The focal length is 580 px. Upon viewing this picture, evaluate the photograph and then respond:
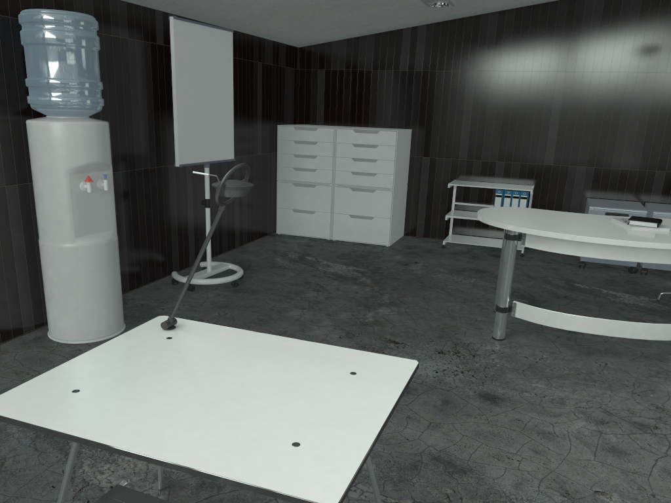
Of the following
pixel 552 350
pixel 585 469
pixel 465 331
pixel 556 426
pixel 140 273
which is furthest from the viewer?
pixel 140 273

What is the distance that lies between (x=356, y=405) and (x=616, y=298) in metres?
3.74

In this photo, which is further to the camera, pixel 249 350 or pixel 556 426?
pixel 556 426

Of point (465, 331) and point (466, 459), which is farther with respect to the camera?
point (465, 331)

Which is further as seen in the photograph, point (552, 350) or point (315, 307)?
point (315, 307)

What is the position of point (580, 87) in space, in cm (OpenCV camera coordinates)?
(233, -156, 554)

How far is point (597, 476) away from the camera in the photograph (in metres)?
2.29

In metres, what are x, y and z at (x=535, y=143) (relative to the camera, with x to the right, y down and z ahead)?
(1.99, -1.08, 5.78)

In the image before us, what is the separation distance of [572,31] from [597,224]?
289 cm

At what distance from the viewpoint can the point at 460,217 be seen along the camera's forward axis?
229 inches

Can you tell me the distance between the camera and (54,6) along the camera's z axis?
335 cm

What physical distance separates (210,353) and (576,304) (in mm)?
3415

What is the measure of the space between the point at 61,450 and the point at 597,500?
2078mm

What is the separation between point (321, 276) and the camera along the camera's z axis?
4830 mm

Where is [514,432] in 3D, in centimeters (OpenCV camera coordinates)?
(79, 80, 257)

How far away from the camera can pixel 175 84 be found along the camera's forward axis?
3.87m

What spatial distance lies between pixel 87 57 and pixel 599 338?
11.2 ft

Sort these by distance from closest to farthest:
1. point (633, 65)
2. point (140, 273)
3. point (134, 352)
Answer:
point (134, 352), point (140, 273), point (633, 65)

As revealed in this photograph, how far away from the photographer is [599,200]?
18.4 feet

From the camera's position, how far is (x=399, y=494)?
2.15m

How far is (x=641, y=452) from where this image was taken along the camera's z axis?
2.45 m

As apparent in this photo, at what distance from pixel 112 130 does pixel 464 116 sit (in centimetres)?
355

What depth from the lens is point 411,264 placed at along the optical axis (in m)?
5.28
